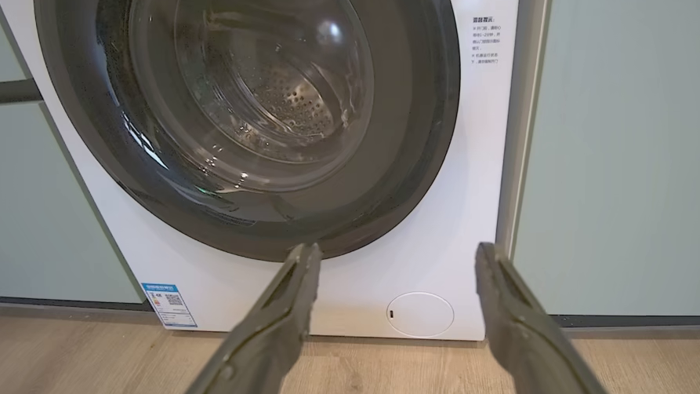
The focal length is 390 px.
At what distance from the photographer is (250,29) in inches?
18.89

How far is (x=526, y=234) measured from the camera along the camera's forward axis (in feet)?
1.813

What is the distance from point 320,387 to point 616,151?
1.923 ft

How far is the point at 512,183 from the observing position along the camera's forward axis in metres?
0.513

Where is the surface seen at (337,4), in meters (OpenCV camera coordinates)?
(-0.014, -0.213, 0.425)

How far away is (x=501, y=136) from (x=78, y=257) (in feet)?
2.481

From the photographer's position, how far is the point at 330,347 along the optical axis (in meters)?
0.733

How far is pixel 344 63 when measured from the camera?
46.6 centimetres

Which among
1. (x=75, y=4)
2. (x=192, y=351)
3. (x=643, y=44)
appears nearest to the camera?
(x=643, y=44)

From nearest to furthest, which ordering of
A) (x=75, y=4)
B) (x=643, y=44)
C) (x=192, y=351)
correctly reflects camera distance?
1. (x=643, y=44)
2. (x=75, y=4)
3. (x=192, y=351)

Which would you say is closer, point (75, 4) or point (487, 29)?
point (487, 29)

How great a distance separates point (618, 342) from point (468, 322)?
297 millimetres

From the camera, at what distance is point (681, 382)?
22.57 inches

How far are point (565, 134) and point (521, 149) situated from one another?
0.058m

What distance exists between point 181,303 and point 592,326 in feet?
2.438

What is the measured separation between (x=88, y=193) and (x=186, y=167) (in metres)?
0.198

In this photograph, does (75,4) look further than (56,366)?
No

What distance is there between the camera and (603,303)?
1.979ft

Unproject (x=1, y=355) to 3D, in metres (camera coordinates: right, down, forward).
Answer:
(-0.721, 0.328, 0.849)

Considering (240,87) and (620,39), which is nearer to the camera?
(620,39)

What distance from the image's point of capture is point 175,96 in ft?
1.774

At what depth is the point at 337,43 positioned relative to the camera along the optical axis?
457 mm

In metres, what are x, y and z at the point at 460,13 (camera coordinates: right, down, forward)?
(0.119, -0.199, 0.404)
